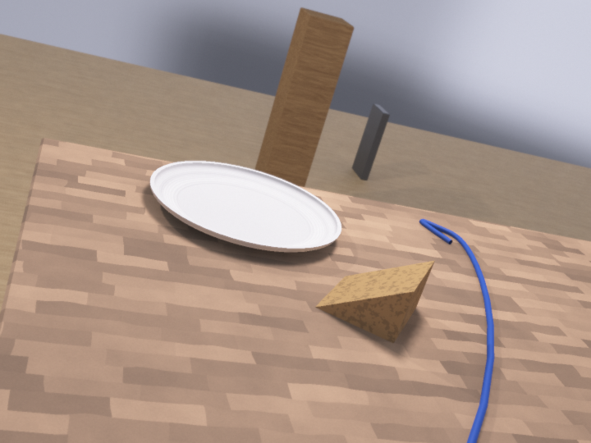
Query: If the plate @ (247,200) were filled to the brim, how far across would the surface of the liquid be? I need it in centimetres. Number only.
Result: 14.4
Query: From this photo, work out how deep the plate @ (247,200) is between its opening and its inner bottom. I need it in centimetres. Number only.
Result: 1.0
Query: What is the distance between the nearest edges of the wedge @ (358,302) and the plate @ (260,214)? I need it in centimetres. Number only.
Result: 2.7
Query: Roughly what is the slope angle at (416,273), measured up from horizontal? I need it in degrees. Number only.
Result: 35
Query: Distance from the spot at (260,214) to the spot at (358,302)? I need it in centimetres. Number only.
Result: 14.8
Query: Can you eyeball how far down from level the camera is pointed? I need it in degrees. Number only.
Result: 22
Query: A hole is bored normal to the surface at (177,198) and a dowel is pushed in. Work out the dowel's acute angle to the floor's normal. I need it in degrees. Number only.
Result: 8
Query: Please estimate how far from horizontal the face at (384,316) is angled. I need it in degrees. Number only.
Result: 90
